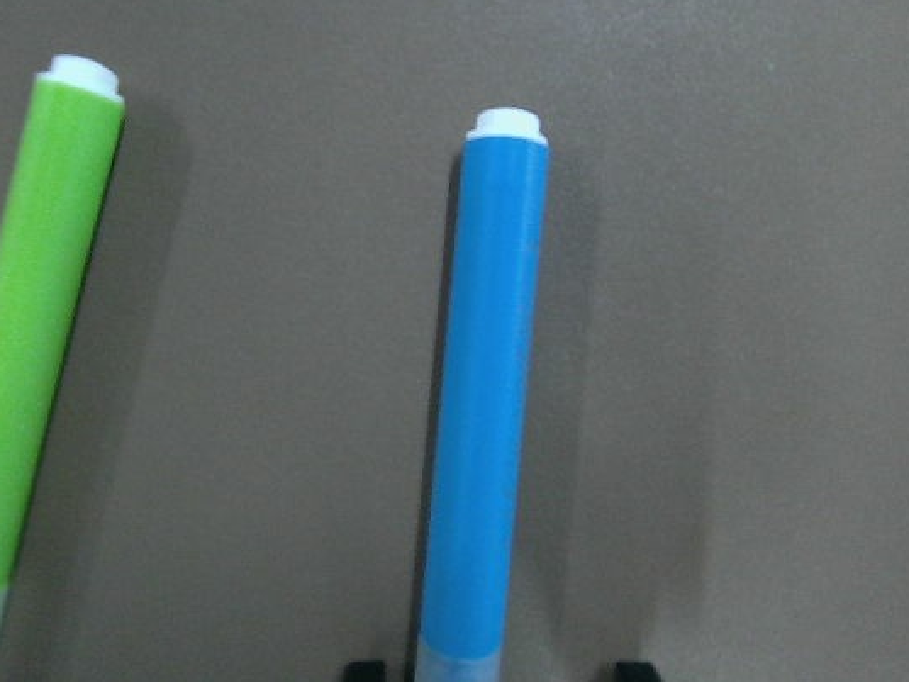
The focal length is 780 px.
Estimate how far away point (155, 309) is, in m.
0.150
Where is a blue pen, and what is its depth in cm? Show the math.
Position in the image: (504, 167)
Edge pixels: (442, 394), (523, 402)
Span in the image = √((523 - 442)² + (402 - 394)²) = 81 px
Physical span ≈ 1.5 cm
Distance from the camera = focal length × physical span / span in the image = 780 × 1.5 / 81 = 14.4 cm
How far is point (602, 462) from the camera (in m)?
0.151
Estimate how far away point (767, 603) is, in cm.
15.1
